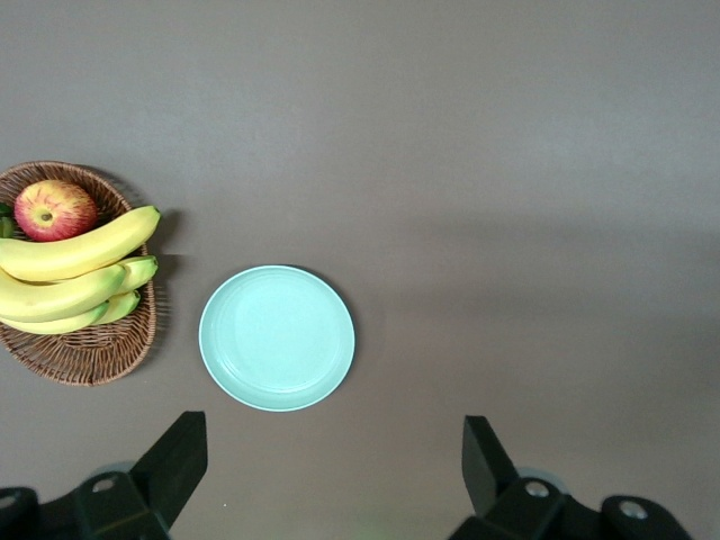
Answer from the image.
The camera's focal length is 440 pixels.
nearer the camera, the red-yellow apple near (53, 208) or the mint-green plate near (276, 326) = red-yellow apple
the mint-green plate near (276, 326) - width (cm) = 20
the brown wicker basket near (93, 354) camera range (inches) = 23
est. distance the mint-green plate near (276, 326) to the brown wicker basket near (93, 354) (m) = 0.24
